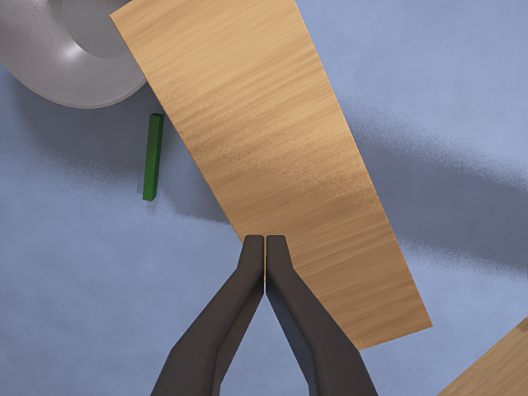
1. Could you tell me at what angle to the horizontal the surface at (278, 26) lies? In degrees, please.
0°.
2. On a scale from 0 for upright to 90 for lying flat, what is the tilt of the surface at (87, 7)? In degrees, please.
90°.
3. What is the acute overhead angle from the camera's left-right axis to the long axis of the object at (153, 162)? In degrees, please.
78°.
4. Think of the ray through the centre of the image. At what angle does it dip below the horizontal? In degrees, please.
69°.
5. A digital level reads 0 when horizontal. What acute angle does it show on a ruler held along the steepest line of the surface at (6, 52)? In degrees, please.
78°.
